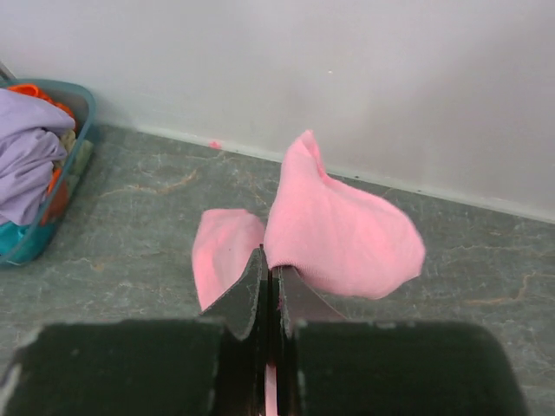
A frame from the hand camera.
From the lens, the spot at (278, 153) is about 60.9cm away.
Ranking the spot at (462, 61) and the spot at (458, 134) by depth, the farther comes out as the spot at (458, 134).
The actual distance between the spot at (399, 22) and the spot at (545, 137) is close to 24.7cm.
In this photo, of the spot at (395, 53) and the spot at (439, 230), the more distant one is the spot at (439, 230).
